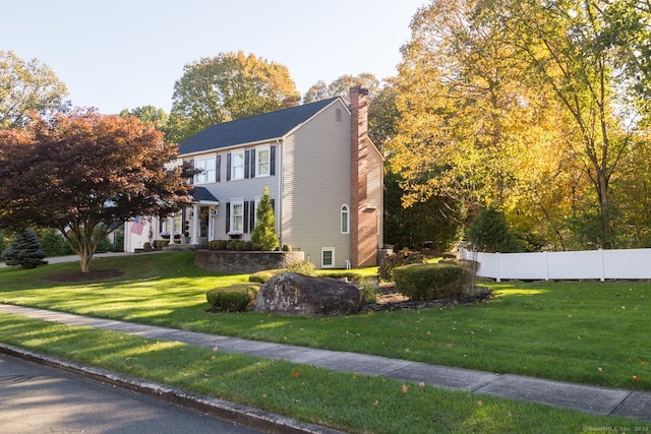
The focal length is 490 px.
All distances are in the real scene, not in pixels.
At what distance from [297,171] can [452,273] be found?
15.6 m

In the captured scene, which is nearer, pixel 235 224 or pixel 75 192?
pixel 75 192

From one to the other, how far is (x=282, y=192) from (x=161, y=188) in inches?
253

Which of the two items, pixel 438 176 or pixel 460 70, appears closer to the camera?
pixel 460 70

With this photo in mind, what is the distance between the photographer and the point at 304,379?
18.6ft

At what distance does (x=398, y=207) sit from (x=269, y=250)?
51.7 feet

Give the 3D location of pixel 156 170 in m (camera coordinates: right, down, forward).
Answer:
(-7.48, -2.07, 21.66)

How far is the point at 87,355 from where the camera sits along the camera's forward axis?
7.27 m

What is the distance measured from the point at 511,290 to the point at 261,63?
3849 cm

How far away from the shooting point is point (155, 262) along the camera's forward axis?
80.1 feet

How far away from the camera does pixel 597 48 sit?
1156cm

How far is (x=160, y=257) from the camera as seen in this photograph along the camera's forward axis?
25.5 metres

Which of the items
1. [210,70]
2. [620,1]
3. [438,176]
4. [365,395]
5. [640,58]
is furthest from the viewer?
[210,70]

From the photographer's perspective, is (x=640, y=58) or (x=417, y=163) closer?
(x=640, y=58)

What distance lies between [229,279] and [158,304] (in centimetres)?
739

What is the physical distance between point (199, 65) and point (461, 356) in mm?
45844

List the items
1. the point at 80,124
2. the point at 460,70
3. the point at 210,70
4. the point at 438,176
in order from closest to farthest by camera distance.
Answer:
the point at 80,124 < the point at 460,70 < the point at 438,176 < the point at 210,70

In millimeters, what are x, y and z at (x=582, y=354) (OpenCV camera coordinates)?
(3506, 1874, 6695)

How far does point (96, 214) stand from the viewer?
21125 millimetres

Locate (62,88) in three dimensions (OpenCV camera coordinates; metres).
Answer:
(-26.27, -12.80, 49.00)

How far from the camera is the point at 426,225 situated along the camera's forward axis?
36500mm

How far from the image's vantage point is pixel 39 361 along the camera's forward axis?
7.48 m

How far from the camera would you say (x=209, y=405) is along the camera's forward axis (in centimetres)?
515
